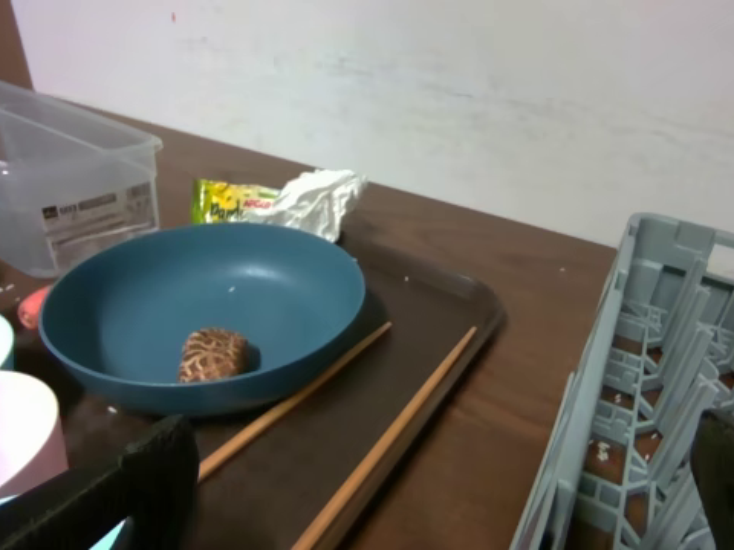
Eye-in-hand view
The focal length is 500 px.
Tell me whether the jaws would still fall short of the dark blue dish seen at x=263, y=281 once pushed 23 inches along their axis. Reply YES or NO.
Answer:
NO
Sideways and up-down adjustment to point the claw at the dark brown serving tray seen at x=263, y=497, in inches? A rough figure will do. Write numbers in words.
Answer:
four inches to the left and six inches down
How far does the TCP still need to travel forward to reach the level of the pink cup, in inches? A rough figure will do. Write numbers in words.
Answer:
four inches
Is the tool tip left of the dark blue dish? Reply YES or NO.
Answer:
NO
